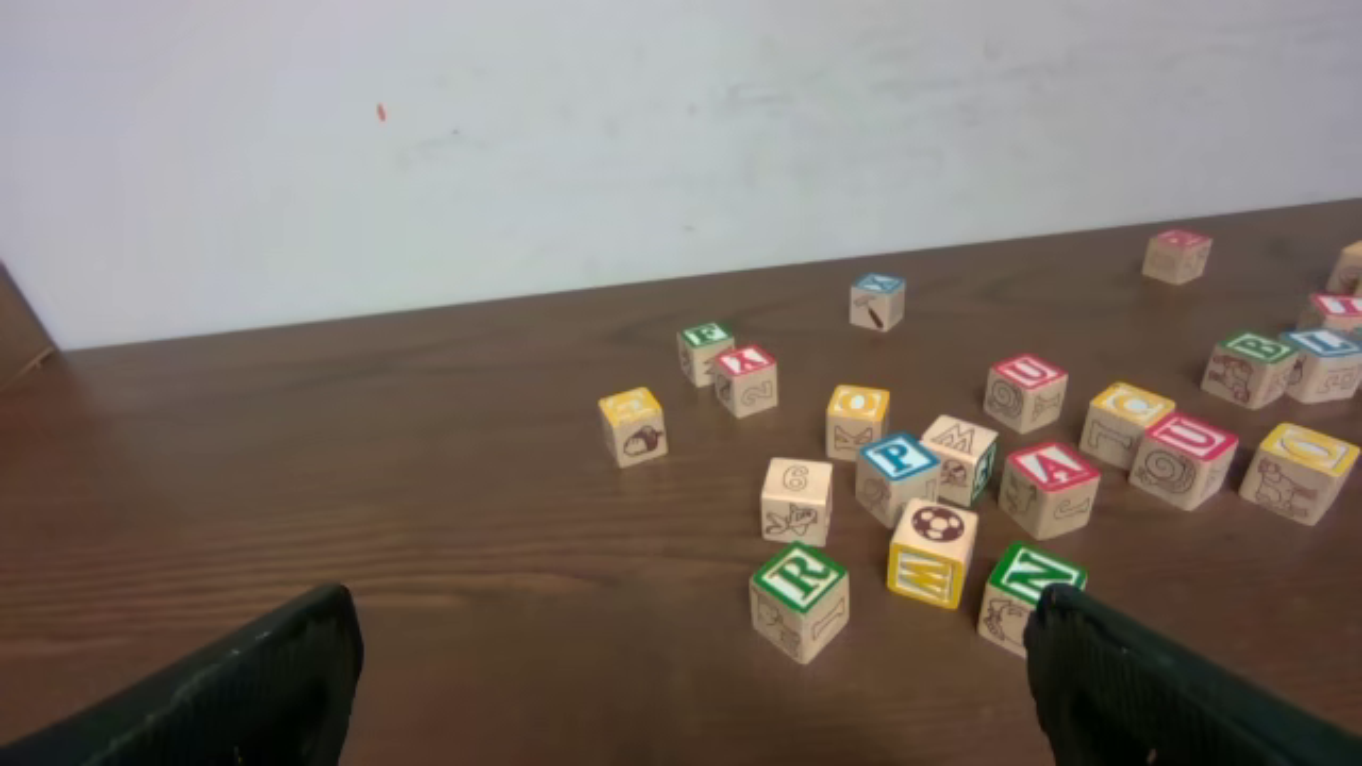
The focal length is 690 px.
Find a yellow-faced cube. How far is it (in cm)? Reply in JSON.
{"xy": [630, 411], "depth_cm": 38.7}
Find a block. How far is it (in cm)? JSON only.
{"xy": [801, 584], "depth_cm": 27.2}
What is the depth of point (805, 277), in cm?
59.4
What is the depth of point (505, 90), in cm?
53.7
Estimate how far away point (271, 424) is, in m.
0.47
